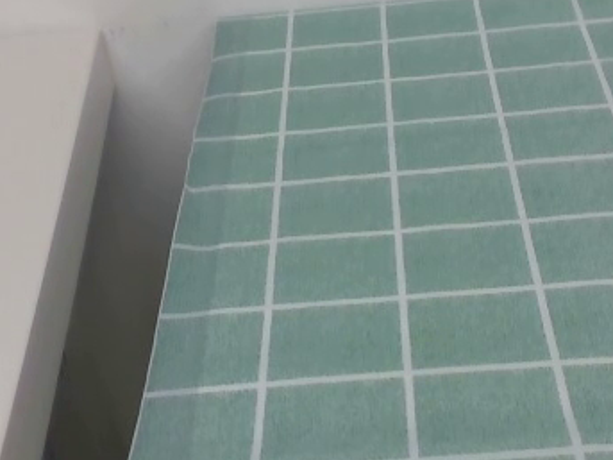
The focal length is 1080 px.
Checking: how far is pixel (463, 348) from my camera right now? Its depth is about 36.4 cm.
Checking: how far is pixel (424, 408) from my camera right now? Its depth is about 34.4 cm.
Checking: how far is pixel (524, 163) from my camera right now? Its depth is about 45.2 cm.
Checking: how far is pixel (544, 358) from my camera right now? Its depth is about 35.4 cm.
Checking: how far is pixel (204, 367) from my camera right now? Its depth is about 37.3 cm.
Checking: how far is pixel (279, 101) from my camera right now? Its depth is about 52.0 cm.
